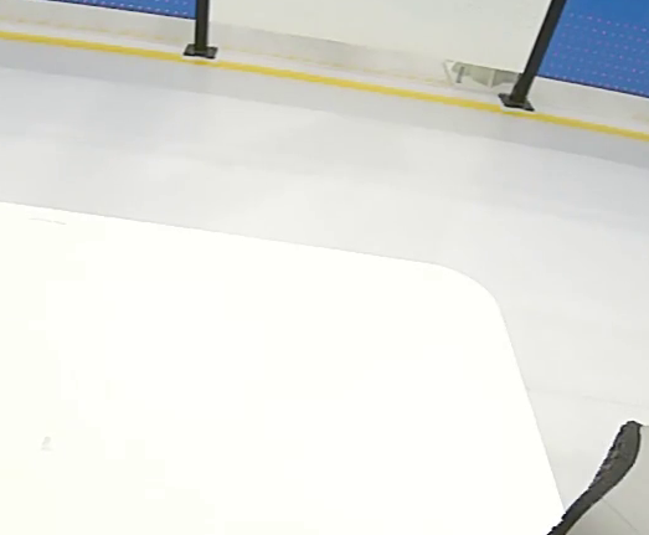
<question>From the camera, how far is the spot at pixel 6,107 (m)?</question>
<answer>About 2.07 meters from the camera.</answer>
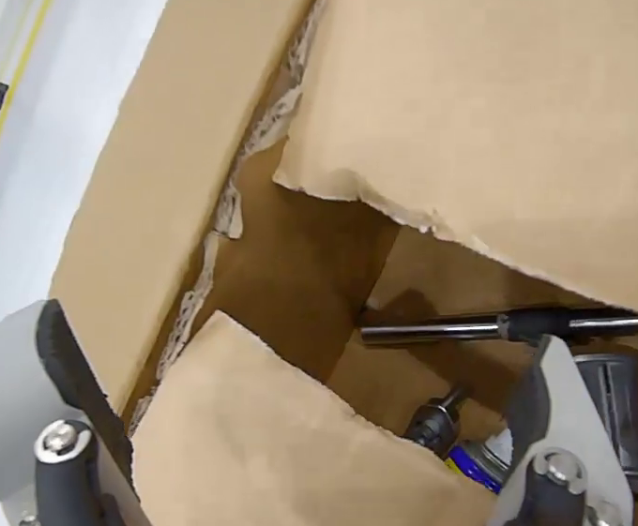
<question>From the camera, how far is the spot at pixel 18,87 (m)?</question>
<answer>About 2.18 meters from the camera.</answer>
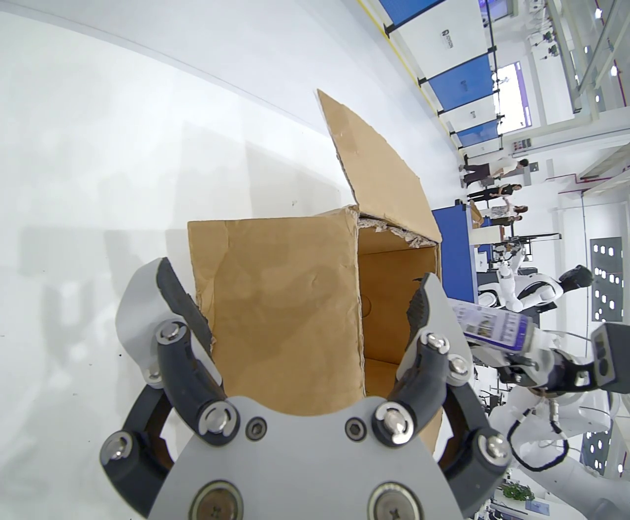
<question>From the camera, how far is the can @ 497,327 (m)?</question>
<answer>About 0.28 meters from the camera.</answer>
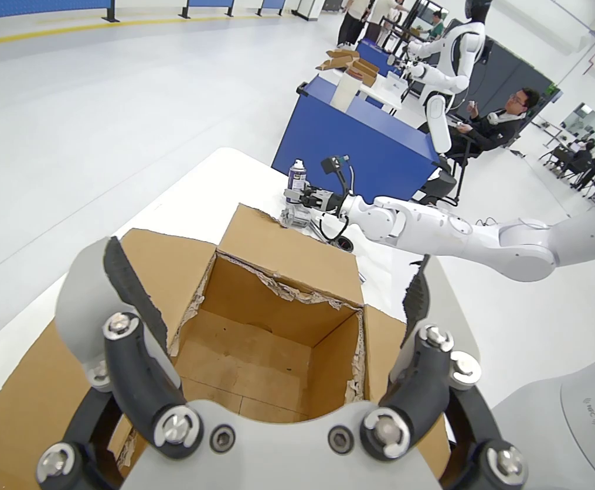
<question>From the camera, how far is the spot at pixel 31,155 (m)?</question>
<answer>About 1.29 meters from the camera.</answer>
